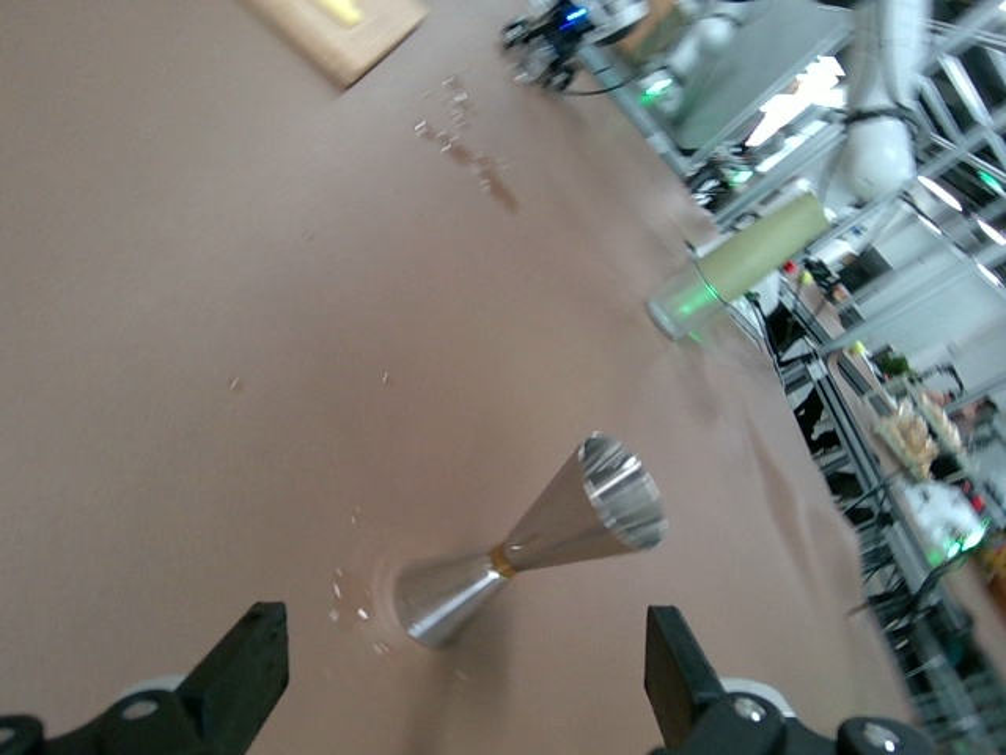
Suppose one were moved onto the camera's line of sight to the other, both keeping their distances. Which of the tall olive-green bottle at pixel (x=741, y=261) or the silver hourglass jigger would do the blocking?
[1] the tall olive-green bottle [2] the silver hourglass jigger

2

To tow the tall olive-green bottle at pixel (x=741, y=261) toward the nearer side edge of the picture, do you pull it left?
[1] no [2] yes

1

Which half of the photo would a careless crop have to discard to lose the tall olive-green bottle at pixel (x=741, y=261), right or left?
[1] left [2] right

2

If I tell someone to run a cable straight from the camera to one object, which needs less cable, the silver hourglass jigger or the tall olive-green bottle at pixel (x=741, y=261)?
[1] the silver hourglass jigger [2] the tall olive-green bottle

1

In pixel coordinates with the origin at the top-left and y increasing downward, which has the larger y value: the silver hourglass jigger or the tall olive-green bottle at pixel (x=741, y=261)?
[1] the tall olive-green bottle [2] the silver hourglass jigger

2

Reading the picture as a north-up map, is the tall olive-green bottle at pixel (x=741, y=261) further north than the silver hourglass jigger?
[1] no [2] yes

2

